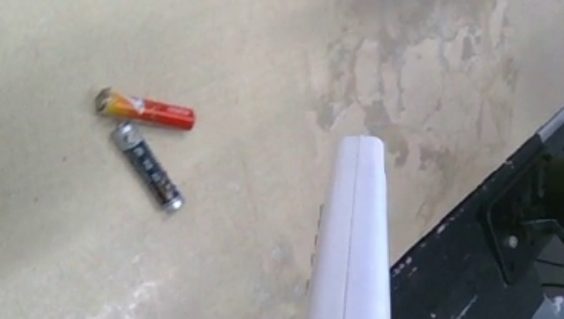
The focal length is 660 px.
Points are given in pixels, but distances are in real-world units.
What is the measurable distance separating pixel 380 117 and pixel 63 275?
220 millimetres

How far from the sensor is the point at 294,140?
0.370m

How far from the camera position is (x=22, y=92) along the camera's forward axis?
278 millimetres

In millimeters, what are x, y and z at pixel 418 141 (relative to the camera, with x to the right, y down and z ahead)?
(93, -12, 446)

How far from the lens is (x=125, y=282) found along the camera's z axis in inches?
11.59

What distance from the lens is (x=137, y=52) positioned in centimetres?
31.4

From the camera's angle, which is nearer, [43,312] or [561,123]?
[43,312]

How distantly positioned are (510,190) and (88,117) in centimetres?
33.8

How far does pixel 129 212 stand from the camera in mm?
301

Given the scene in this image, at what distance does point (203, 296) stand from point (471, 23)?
0.312m

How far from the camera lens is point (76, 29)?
0.297 meters

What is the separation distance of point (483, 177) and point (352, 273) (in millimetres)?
397

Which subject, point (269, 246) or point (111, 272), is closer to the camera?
point (111, 272)

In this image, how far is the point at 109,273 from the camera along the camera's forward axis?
29.0 centimetres

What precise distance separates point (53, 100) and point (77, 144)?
0.019 metres

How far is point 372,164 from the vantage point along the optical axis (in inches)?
7.04

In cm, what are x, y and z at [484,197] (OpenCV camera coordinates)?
(15.6, 2.8, 49.1)

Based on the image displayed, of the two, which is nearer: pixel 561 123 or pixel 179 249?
pixel 179 249

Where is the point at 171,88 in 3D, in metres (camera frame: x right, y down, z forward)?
(-0.049, -0.031, 0.323)

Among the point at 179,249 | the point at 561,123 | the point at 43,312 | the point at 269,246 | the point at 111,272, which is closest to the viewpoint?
the point at 43,312

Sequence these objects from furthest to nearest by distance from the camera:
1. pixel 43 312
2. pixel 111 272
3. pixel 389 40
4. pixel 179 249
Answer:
pixel 389 40, pixel 179 249, pixel 111 272, pixel 43 312

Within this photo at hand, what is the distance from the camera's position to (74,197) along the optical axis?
285mm

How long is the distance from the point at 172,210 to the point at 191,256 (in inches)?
0.93
